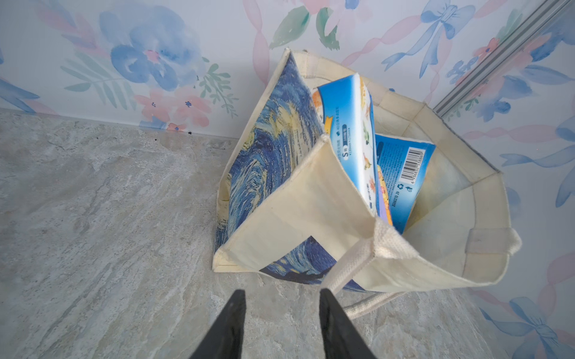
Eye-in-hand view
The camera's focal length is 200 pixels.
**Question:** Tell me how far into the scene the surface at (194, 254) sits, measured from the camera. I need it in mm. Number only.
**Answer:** 331

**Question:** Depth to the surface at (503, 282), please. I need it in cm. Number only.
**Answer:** 53

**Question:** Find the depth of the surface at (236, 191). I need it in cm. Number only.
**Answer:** 32

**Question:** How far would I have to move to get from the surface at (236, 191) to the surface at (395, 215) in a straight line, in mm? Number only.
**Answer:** 246

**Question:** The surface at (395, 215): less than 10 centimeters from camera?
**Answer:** no

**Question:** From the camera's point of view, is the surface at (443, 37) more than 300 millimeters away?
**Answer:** yes

